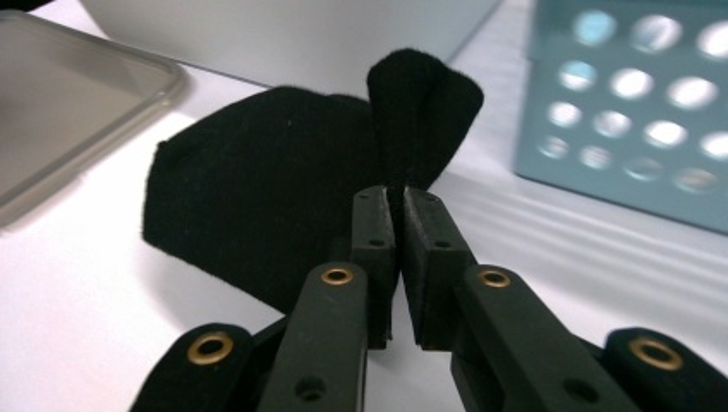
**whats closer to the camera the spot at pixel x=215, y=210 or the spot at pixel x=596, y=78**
the spot at pixel x=596, y=78

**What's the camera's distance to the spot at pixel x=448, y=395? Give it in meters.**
about 0.113 m

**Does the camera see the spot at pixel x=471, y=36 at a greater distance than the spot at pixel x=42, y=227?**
yep

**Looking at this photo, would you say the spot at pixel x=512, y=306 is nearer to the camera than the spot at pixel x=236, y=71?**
yep

